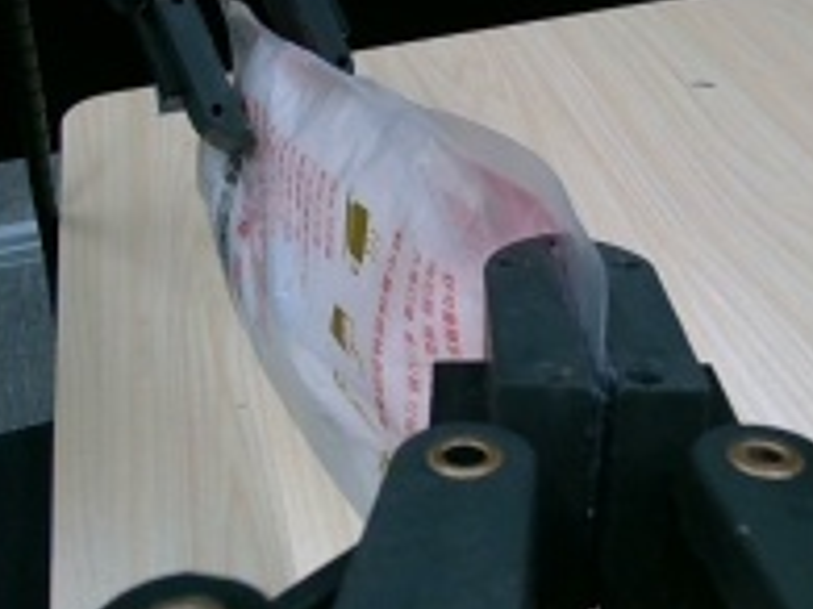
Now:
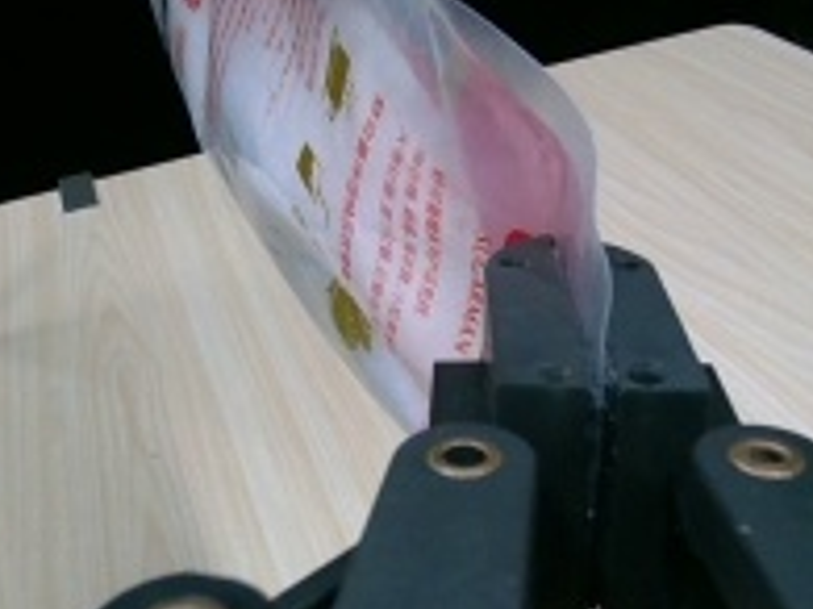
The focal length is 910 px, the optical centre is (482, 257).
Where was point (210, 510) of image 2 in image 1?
[295, 475]
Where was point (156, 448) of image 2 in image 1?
[244, 397]
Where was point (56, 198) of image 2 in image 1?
[153, 95]
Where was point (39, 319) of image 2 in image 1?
[133, 234]
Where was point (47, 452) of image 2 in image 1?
[138, 386]
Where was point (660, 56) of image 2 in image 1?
[795, 0]
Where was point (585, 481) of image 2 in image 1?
on the gripper
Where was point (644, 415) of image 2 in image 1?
on the gripper
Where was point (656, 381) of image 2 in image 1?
on the gripper
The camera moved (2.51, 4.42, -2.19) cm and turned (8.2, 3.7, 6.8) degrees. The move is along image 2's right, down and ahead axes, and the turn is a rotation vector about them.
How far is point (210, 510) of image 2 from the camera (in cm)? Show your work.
Match in image 1: (295, 475)
Lens distortion: small
Corrected for the turn = (295, 475) rotated by (-8.2, -3.7, -6.8) degrees = (259, 649)
Shift in y = 649 − 510 = 139 px
Pixels from centre = 649 − 257 = 392 px
Depth = (focal length × move down − pixels from centre × move ahead) / shift = (910 × 4.42 − 392 × (-2.19)) / 139 = (4022.2 − (-858.48)) / 139 = 4880.68 / 139 = 35.1 cm
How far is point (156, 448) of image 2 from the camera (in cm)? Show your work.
Match in image 1: (244, 397)
Lens distortion: small
Corrected for the turn = (244, 397) rotated by (-8.2, -3.7, -6.8) degrees = (198, 571)
Shift in y = 571 − 448 = 123 px
Pixels from centre = 571 − 257 = 314 px
Depth = (focal length × move down − pixels from centre × move ahead) / shift = (910 × 4.42 − 314 × (-2.19)) / 123 = (4022.2 − (-687.66)) / 123 = 4709.86 / 123 = 38.3 cm
